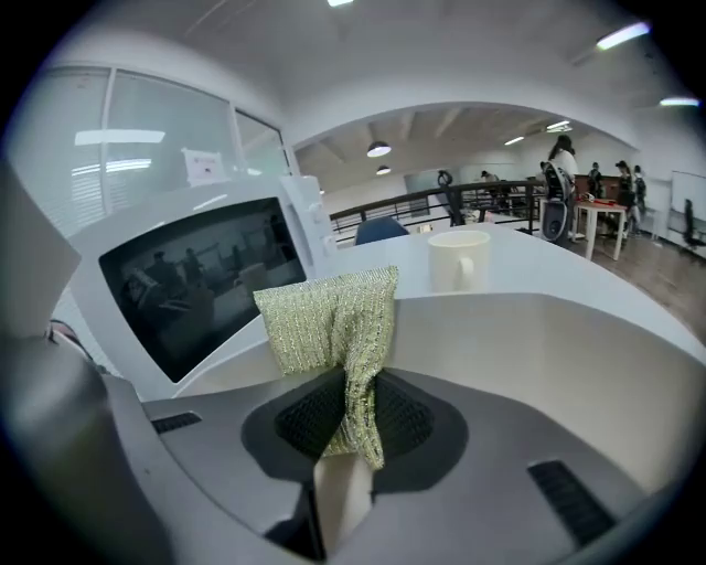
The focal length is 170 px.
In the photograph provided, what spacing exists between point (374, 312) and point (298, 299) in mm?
51

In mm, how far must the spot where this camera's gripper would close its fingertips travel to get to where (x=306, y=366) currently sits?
30

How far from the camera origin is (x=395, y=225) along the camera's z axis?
1.175 meters

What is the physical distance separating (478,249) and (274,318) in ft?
0.701

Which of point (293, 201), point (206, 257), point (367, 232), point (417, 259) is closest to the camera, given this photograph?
point (206, 257)

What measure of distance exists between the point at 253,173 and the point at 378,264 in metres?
1.639

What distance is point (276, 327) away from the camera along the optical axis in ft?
0.352

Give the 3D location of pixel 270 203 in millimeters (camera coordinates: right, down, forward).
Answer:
(-143, -131, 242)

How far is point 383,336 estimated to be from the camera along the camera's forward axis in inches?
3.98

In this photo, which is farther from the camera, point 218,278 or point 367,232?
point 367,232

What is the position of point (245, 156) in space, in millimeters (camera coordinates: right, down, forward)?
(-1041, -1176, 1153)

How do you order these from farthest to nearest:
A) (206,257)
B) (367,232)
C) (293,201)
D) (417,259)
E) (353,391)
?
(367,232)
(417,259)
(293,201)
(206,257)
(353,391)

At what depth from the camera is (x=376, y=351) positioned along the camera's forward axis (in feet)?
0.325

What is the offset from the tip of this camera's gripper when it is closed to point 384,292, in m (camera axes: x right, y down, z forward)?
(0.024, -0.046, 0.000)

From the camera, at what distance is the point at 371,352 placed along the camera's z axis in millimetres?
99

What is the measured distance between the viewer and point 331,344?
4.24 inches

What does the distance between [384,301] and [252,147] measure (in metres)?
2.069

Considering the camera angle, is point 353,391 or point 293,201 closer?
point 353,391

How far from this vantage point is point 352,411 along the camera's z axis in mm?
95

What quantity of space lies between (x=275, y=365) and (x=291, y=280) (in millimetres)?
196

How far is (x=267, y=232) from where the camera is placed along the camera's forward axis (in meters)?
0.243

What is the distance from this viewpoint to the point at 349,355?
10.2 cm

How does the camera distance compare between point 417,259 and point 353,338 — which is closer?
point 353,338

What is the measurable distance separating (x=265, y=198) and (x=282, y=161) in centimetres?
215.7

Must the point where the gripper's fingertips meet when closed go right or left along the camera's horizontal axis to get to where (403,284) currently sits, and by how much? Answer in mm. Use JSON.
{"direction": "right", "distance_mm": 100}

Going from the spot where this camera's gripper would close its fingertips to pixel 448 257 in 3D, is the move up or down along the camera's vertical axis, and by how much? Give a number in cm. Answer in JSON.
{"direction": "up", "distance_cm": 8.3}

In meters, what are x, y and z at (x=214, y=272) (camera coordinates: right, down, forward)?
(-0.184, -0.014, 0.176)
